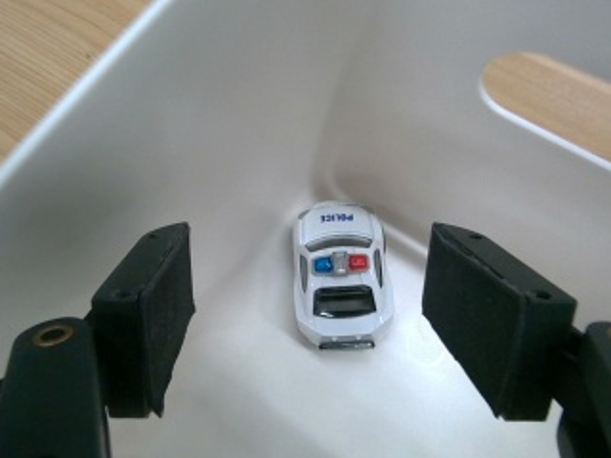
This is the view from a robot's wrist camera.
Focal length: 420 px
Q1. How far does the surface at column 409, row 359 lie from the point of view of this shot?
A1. 18.8 centimetres

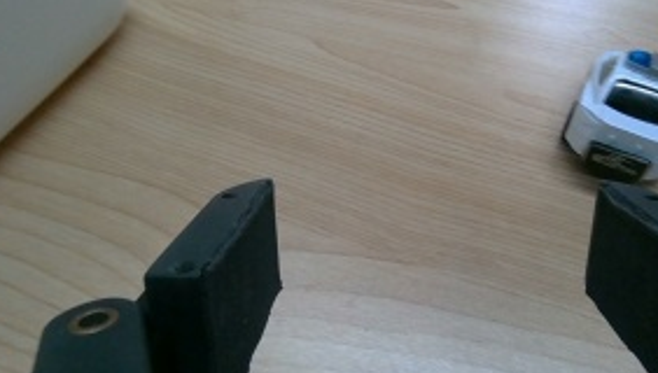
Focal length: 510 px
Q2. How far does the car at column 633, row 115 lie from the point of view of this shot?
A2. 16.7 centimetres

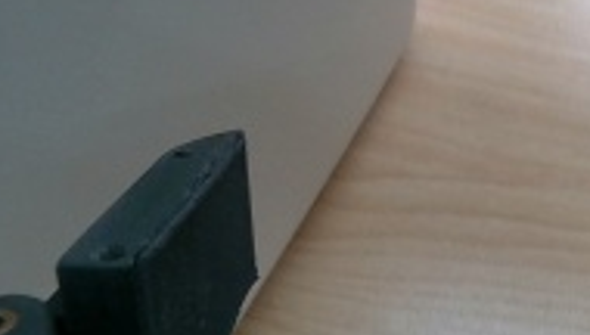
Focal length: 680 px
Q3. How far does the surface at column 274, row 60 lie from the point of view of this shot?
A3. 16.9 centimetres

